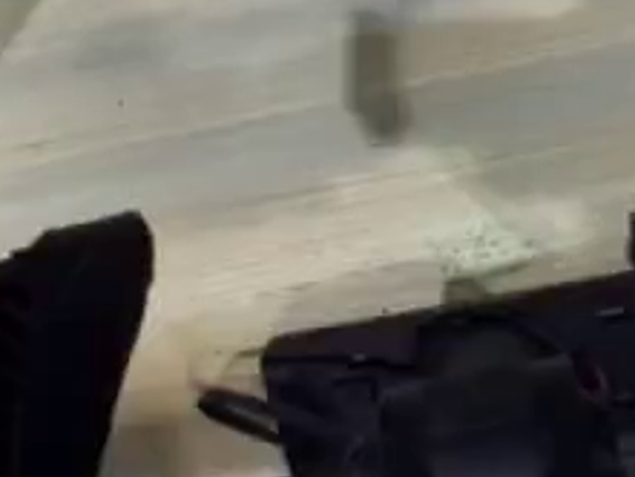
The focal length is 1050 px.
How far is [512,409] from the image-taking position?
327 mm

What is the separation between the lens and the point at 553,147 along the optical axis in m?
0.432

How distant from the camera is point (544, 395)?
12.98 inches

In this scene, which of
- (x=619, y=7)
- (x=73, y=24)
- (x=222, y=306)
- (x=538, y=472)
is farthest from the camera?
(x=222, y=306)

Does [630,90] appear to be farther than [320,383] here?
No

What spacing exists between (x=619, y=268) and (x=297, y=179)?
0.143 m

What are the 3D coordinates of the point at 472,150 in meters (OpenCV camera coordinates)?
(0.065, -0.037, 0.437)

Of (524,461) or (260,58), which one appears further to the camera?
(260,58)

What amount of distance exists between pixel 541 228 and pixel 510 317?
0.132 feet

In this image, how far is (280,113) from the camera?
1.455 ft

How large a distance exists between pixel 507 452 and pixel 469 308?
13.6 centimetres

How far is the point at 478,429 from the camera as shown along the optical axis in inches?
12.84

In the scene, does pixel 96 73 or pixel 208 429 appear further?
pixel 208 429

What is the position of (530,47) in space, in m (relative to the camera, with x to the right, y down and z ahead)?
(0.087, -0.078, 0.421)

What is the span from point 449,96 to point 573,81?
0.051m

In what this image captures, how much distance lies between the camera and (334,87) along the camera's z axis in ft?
1.433

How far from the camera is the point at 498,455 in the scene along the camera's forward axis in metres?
0.322

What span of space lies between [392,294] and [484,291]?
0.132 ft

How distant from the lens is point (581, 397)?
13.01 inches

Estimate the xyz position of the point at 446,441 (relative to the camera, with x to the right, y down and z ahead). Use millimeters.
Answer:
(40, 62, 327)

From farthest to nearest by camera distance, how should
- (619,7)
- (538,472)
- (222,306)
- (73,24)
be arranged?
1. (222,306)
2. (73,24)
3. (619,7)
4. (538,472)

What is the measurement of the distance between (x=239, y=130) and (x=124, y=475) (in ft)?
0.579

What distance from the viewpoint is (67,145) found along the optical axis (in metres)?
0.460
